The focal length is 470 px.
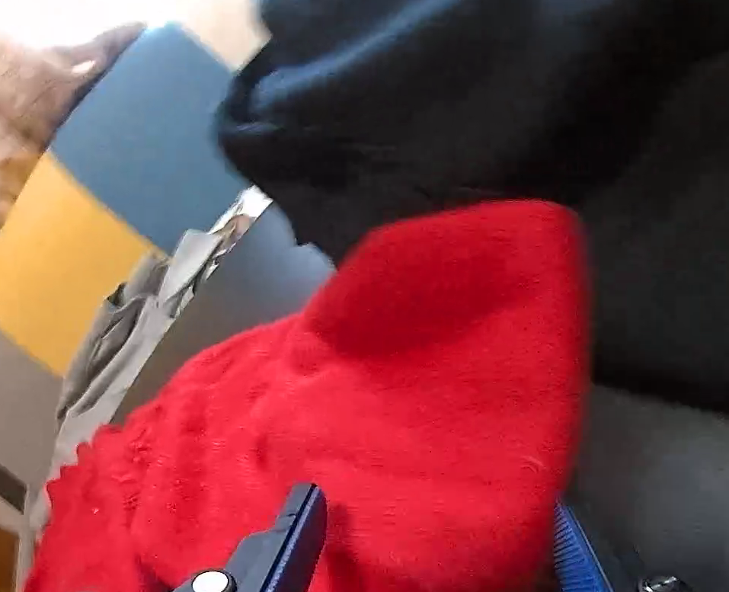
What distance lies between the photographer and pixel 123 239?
897mm

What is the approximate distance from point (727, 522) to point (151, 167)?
3.354 ft

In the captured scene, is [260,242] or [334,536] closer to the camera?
[334,536]

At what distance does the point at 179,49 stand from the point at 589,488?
105.6cm

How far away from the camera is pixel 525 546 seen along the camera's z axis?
0.275 feet

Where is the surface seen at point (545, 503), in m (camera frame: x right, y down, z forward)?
(0.038, 0.044, 0.088)

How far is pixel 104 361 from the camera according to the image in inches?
32.54

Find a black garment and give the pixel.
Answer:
(661, 138)

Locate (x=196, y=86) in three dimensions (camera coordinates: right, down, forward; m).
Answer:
(-0.361, -0.447, 0.877)

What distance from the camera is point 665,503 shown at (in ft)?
0.30

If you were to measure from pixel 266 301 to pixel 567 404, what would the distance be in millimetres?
258

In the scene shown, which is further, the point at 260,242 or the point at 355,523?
the point at 260,242

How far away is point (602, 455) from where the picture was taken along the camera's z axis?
0.368 ft

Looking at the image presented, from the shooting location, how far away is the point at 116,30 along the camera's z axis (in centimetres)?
81.0

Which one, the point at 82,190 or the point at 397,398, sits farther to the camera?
the point at 82,190

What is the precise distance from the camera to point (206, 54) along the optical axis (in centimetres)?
86.8

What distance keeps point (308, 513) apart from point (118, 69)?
1058 mm

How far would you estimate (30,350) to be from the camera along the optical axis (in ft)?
2.91
